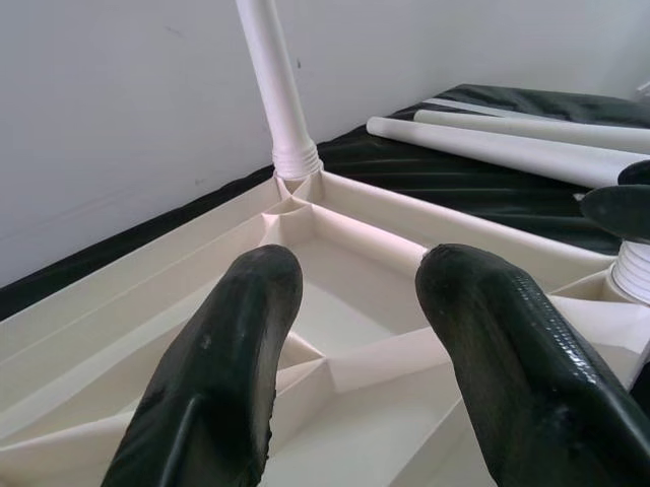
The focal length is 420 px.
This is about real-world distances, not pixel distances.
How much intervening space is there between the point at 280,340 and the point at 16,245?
1.417 ft

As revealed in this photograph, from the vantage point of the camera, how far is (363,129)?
652 mm

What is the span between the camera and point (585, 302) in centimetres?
21.9

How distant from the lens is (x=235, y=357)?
0.198ft

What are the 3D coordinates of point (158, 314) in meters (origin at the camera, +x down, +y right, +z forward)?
(0.056, -0.131, 0.313)

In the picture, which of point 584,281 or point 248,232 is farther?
point 248,232

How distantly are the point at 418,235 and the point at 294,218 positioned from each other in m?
0.108

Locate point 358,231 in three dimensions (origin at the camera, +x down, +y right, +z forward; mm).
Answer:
(-8, 24, 330)

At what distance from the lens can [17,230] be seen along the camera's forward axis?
15.52 inches

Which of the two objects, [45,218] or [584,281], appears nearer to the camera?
[584,281]

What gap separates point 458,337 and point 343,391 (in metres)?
0.161

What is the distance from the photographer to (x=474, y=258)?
0.264 ft

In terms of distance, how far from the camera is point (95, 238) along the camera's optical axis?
442mm

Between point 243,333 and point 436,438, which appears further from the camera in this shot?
point 436,438

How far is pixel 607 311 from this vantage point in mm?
214

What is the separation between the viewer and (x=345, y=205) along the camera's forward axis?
397 mm

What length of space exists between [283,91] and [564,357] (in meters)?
0.314

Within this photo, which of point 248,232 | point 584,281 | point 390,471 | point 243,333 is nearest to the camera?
point 243,333

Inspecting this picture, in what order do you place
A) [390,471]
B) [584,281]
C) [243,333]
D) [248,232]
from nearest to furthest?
[243,333], [390,471], [584,281], [248,232]

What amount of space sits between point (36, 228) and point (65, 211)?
31mm

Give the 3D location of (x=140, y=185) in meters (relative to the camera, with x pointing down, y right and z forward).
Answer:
(-0.064, -0.210, 0.453)

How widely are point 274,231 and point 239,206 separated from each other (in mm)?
71

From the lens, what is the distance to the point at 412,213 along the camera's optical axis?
337 millimetres
